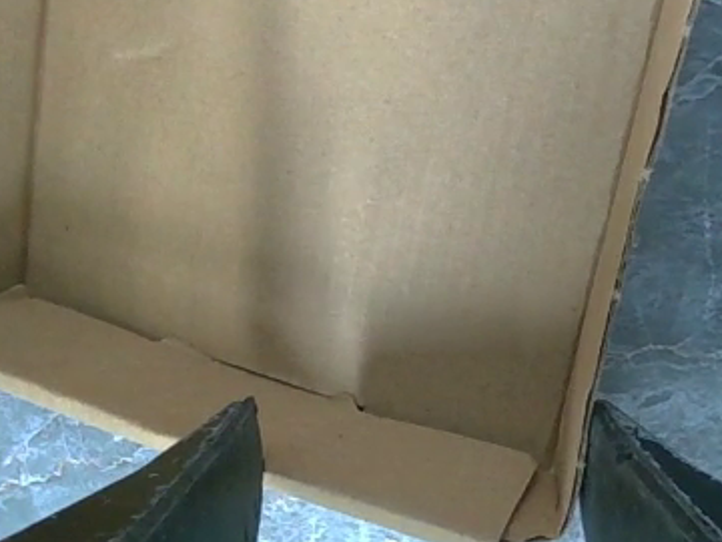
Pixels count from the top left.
the point at (201, 265) camera distance: 18.5 cm
the point at (450, 191) depth from viewpoint: 16.4 cm
distance camera to the point at (696, 280): 14.9 cm
depth reading for the point at (416, 472): 15.6 cm
closest to lens, the point at (147, 514) or the point at (630, 394): the point at (147, 514)
sensor-to-point at (295, 199) distance: 17.7 cm
